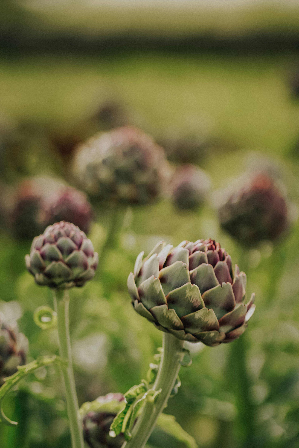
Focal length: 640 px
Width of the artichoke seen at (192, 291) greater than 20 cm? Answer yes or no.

no

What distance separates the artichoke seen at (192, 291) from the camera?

500 mm

